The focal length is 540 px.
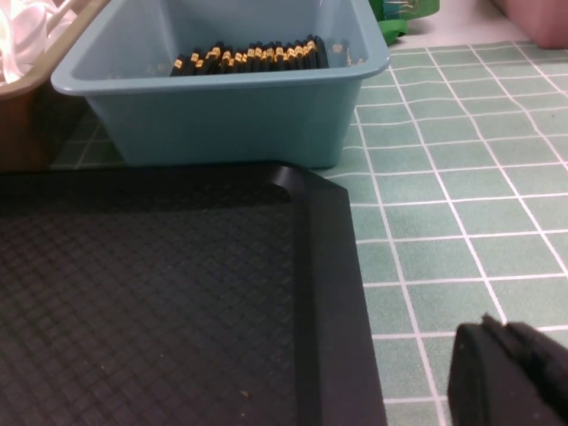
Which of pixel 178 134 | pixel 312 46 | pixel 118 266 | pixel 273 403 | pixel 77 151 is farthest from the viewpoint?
pixel 312 46

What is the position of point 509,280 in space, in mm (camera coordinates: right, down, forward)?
(132, 39, 311)

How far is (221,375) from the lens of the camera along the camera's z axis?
26.5 centimetres

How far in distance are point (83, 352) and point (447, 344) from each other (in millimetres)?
190

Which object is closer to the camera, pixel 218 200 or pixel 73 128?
pixel 218 200

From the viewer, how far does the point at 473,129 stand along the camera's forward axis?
1.480 ft

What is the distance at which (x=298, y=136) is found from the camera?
38.9 centimetres

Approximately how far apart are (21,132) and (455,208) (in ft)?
1.009

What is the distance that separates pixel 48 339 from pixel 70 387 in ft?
0.123

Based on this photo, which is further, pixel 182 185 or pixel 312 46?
pixel 312 46

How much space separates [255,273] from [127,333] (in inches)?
3.13

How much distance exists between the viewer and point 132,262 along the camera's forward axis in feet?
1.105

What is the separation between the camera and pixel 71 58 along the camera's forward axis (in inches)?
15.17

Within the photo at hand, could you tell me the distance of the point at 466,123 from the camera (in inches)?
18.16

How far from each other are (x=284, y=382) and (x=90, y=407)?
9.2cm

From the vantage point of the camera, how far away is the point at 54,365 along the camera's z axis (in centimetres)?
27.7

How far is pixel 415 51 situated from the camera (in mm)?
595

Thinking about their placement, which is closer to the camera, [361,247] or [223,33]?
[361,247]

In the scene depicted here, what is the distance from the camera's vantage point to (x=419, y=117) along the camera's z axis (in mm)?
475

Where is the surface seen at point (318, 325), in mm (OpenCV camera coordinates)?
(17, 54, 256)

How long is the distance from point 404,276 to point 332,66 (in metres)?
0.280

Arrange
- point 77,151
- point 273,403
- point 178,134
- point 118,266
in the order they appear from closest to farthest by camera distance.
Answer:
point 273,403 < point 118,266 < point 178,134 < point 77,151

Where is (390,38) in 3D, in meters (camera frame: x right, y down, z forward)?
(0.122, -0.200, 0.618)
